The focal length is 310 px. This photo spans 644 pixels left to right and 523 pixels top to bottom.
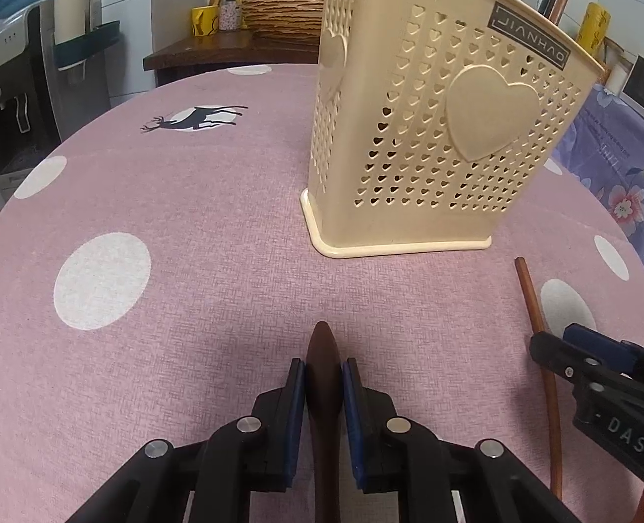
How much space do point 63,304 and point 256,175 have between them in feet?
0.51

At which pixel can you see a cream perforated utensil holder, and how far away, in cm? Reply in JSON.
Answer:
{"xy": [432, 121], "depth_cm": 11.1}

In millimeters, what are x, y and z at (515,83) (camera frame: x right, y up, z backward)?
(82, 79, -94)

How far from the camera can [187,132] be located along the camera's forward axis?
251 millimetres

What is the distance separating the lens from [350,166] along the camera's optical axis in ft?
0.42

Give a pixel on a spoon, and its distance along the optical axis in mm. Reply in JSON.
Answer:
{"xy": [323, 403], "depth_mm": 107}

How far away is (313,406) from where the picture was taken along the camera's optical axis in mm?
108

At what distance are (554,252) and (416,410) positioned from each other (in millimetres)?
206

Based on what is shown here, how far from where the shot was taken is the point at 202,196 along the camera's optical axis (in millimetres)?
192

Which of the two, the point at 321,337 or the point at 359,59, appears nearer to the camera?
the point at 359,59

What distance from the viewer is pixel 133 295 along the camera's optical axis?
13.8cm

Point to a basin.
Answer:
(282, 16)

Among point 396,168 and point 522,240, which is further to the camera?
point 522,240

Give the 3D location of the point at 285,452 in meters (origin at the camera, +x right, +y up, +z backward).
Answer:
(-0.010, -0.049, -0.067)

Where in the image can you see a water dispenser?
(21,87)

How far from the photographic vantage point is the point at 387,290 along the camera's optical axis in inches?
6.36

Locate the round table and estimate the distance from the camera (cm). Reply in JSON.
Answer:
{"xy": [174, 236], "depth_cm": 16.7}

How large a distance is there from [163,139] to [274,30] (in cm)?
54.7

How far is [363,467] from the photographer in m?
0.06

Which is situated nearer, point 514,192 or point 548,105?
point 548,105

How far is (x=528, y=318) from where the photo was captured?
163mm

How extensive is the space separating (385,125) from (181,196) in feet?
0.47
